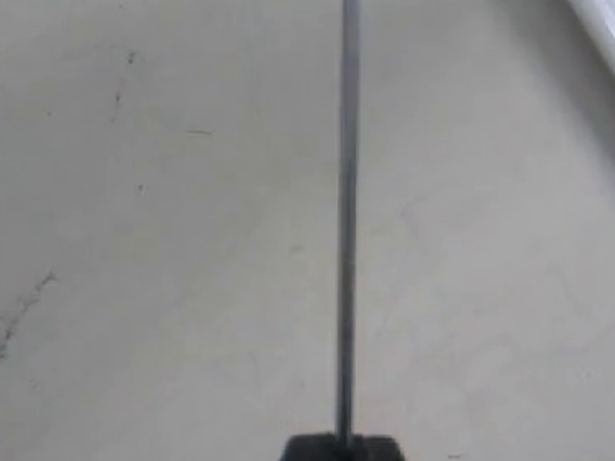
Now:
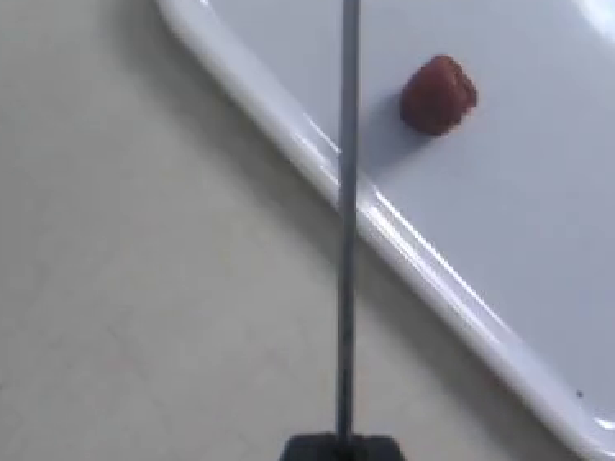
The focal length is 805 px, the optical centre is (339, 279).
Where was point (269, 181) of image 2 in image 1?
[577, 83]
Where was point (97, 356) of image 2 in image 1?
[380, 234]
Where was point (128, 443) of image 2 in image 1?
[397, 327]
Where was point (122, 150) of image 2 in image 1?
[435, 24]
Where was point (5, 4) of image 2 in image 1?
out of view
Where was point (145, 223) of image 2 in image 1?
[446, 106]
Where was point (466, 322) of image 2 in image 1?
out of view
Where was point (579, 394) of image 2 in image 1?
out of view
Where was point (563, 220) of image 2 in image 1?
out of view
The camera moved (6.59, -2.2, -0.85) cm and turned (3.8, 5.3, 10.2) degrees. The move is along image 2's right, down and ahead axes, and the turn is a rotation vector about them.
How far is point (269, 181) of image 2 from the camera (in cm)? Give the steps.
Match in image 1: (577, 83)
Lens distortion: small
Corrected for the turn = (577, 83) rotated by (-3.8, -5.3, -10.2) degrees = (463, 111)
Shift in x = 463 − 269 = 194 px
Pixels from centre = 463 − 339 = 124 px
Depth = (focal length × move right − pixels from centre × move ahead) ÷ shift = (805 × 6.59 − 124 × (-0.85)) ÷ 194 = (5304.95 − (-105.4)) ÷ 194 = 5410.35 ÷ 194 = 27.9 cm
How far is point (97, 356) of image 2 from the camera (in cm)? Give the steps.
Match in image 1: (380, 234)
Lens distortion: small
Corrected for the turn = (380, 234) rotated by (-3.8, -5.3, -10.2) degrees = (302, 287)
Shift in x = 302 − 97 = 205 px
Pixels from centre = 302 − 339 = -37 px
Depth = (focal length × move right − pixels from centre × move ahead) ÷ shift = (805 × 6.59 − (-37) × (-0.85)) ÷ 205 = (5304.95 − 31.45) ÷ 205 = 5273.5 ÷ 205 = 25.7 cm
